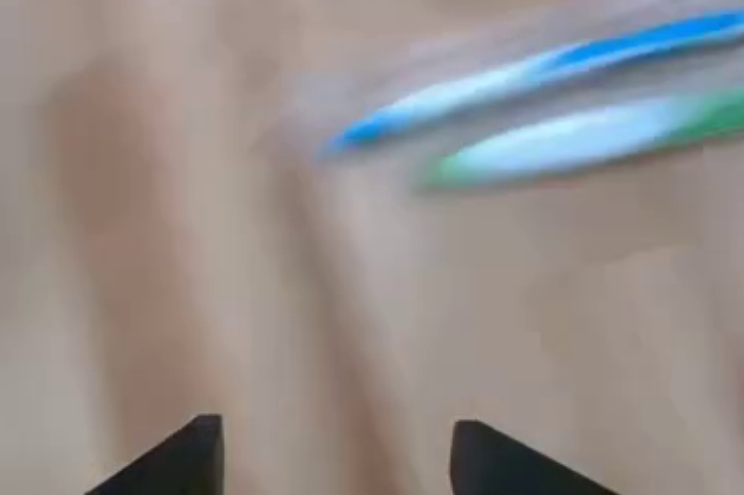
Should the arm shift up or down, in the image from its camera, to be aimed at the toothbrush @ (734,25)? up
Along the gripper's pointing direction, how far is the fingertip plane from the toothbrush @ (734,25) in mm? 110 millimeters
Sideways adjustment for the toothbrush @ (734,25) in mm? right by 118 millimeters
